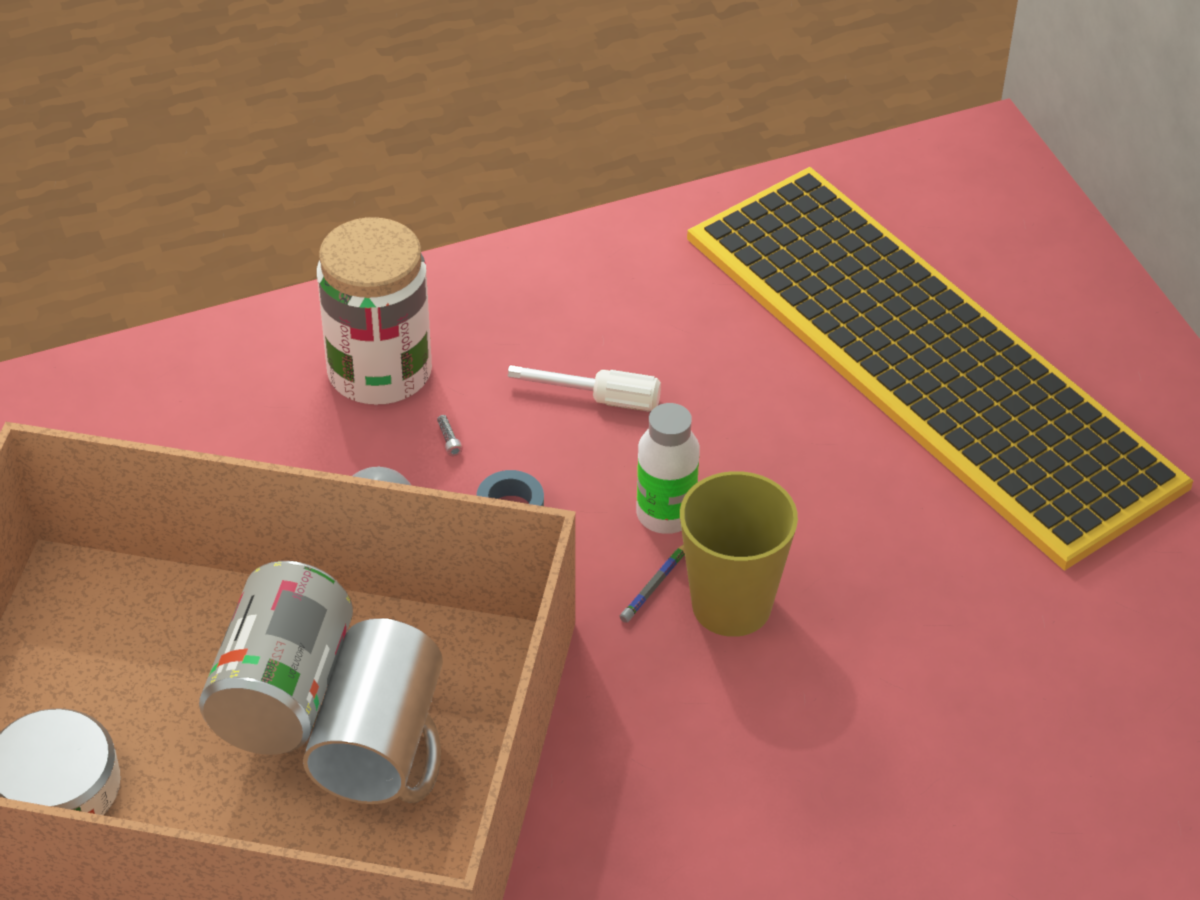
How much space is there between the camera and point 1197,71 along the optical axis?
1828 millimetres

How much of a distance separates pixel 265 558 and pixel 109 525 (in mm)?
114

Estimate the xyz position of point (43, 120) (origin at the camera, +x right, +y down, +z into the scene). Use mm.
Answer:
(-738, -437, 3276)

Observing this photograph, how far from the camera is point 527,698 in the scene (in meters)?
1.55

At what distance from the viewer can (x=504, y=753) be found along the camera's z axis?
59.60 inches

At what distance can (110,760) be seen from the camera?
5.279ft

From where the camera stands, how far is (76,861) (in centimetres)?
151.5

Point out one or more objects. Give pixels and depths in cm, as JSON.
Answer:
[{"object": "jar", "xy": [374, 310], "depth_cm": 179.4}, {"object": "mug", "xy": [377, 716], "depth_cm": 156.3}]

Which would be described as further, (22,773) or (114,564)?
(114,564)

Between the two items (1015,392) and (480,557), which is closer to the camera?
(480,557)

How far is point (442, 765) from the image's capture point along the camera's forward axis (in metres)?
1.65

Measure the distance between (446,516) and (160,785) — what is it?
0.26 meters

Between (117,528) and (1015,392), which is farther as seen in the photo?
(1015,392)

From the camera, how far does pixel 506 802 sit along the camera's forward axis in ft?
5.03

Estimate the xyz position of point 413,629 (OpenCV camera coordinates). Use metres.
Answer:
(-0.122, 0.117, 1.613)

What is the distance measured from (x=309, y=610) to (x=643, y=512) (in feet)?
0.96

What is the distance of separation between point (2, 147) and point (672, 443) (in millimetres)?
1768

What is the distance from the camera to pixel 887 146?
2.08 metres
